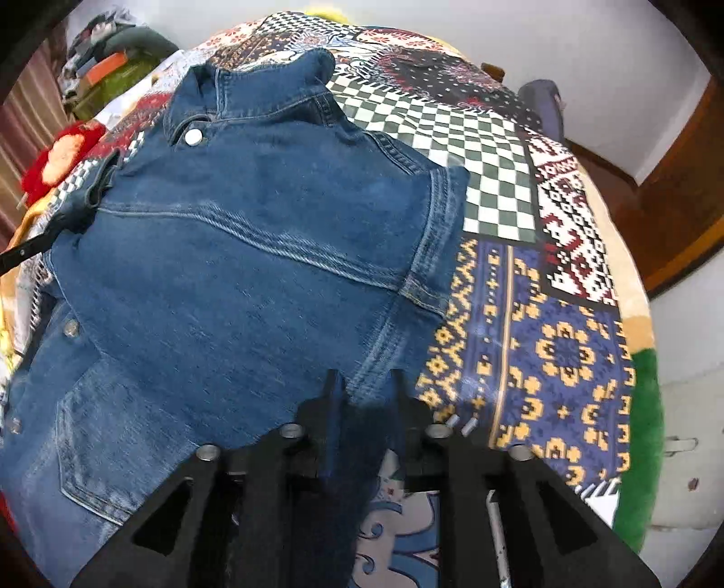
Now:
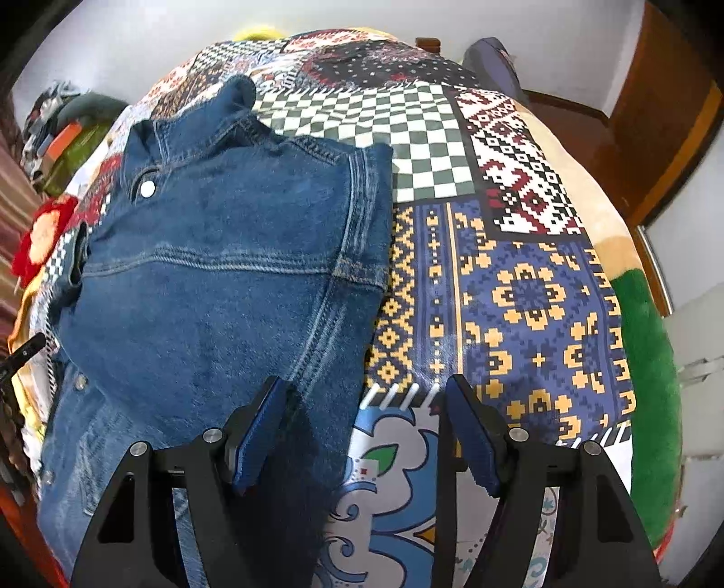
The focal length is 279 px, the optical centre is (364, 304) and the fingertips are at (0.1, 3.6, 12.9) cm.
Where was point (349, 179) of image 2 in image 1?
[429, 197]
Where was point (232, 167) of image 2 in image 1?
[297, 142]
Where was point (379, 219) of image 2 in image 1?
[450, 246]
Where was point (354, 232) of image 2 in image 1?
[426, 253]
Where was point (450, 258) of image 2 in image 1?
[505, 302]
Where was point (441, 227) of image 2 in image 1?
[501, 268]
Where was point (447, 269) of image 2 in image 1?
[501, 311]
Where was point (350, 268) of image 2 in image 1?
[417, 291]
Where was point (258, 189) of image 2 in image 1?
[326, 176]
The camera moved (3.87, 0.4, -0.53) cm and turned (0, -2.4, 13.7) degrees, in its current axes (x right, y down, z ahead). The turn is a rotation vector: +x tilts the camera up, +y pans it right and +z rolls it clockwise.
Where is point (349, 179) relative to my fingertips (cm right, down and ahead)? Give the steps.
In image 1: (429, 197)
Lens distortion: small
Without the rotation = (429, 197) rotated by (0, 2.4, -13.7) degrees = (414, 182)
Disparity in x = 414 - 349 = 65 px
Pixels from centre = 414 - 364 = 50 px
Depth = (focal length * move right - pixels from centre * move ahead) / disparity = (279 * 3.87 - 50 * (-0.53)) / 65 = (1079.73 - (-26.5)) / 65 = 1106.23 / 65 = 17.0 cm
Right of the camera ≈ -1.0 cm
Down from the camera ≈ -8.3 cm
From the fingertips = (right, down, depth) - fingertips = (-1.0, -8.3, 17.0) - (0.1, 3.6, 12.9) = (-1.1, -11.9, 4.1) cm
Between the fingers? no
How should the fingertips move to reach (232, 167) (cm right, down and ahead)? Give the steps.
In image 1: (297, 142)
Lens distortion: too large to triangulate
Estimated depth ≈ 19.9 cm
Right of the camera ≈ -11.4 cm
Down from the camera ≈ -11.9 cm
From the fingertips = (right, down, depth) - fingertips = (-11.4, -11.9, 19.9) - (0.1, 3.6, 12.9) = (-11.5, -15.5, 7.0) cm
Between the fingers? no
